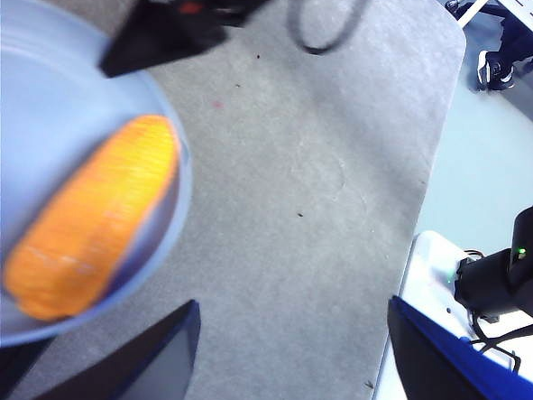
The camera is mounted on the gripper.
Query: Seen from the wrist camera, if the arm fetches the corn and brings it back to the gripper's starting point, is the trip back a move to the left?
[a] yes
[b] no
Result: b
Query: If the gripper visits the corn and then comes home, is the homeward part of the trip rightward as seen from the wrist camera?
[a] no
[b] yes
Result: b
